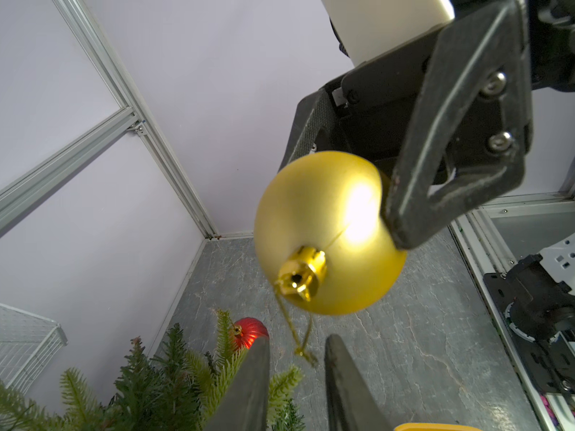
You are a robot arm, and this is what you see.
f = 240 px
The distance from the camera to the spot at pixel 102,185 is 0.523 meters.
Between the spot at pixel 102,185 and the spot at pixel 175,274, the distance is 0.293 meters.
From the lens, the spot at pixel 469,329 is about 0.442 meters away.
